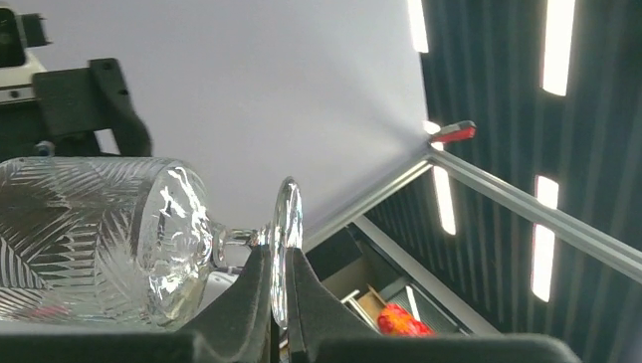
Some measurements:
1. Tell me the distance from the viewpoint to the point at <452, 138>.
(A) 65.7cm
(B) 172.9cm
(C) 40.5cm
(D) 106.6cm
D
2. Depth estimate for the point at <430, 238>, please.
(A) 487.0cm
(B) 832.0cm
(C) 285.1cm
A
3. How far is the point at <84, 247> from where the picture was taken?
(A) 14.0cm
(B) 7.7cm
A
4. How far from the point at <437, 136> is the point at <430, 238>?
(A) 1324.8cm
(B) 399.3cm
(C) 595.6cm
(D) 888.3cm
B
